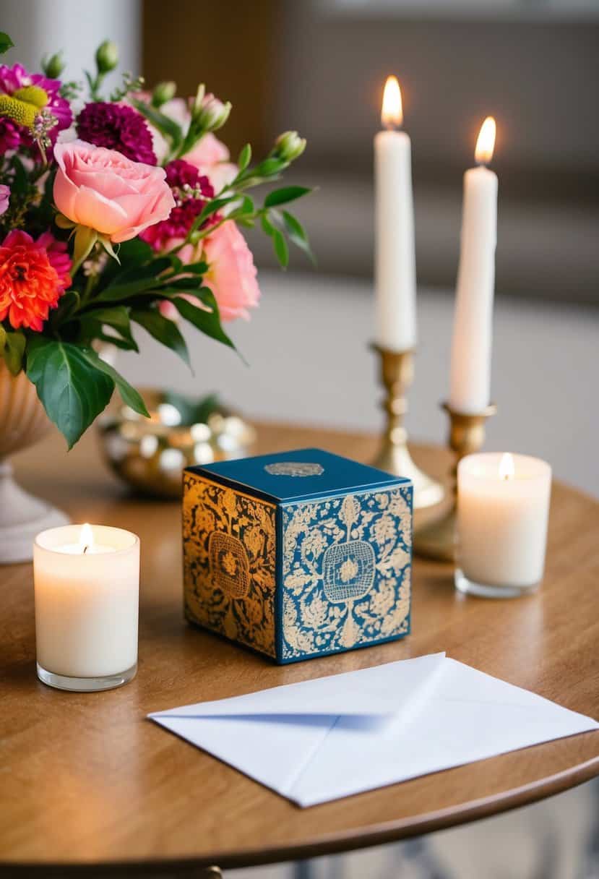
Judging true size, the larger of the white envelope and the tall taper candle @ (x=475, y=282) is the white envelope.
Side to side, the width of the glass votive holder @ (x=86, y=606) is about 49 millimetres.
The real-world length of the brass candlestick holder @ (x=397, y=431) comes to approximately 106 millimetres.
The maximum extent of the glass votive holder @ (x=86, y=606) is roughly 80 millimetres.
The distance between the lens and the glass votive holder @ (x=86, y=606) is 893 millimetres.
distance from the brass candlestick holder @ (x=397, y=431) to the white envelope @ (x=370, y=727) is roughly 378 millimetres
